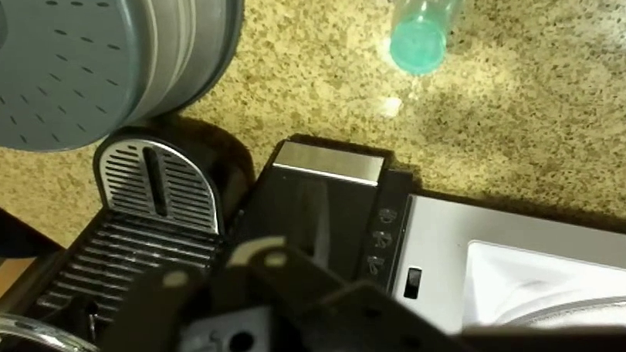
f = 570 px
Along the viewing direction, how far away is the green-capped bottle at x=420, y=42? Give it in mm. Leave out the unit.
222
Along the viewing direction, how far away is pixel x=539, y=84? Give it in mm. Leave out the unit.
339
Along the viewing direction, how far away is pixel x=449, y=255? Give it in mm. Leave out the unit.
362
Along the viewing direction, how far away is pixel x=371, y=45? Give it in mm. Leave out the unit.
357
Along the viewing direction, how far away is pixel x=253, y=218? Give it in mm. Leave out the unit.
347
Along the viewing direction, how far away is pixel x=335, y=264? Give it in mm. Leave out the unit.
319
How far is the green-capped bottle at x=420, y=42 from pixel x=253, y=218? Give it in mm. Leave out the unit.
166
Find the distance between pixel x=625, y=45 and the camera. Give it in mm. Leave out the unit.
307
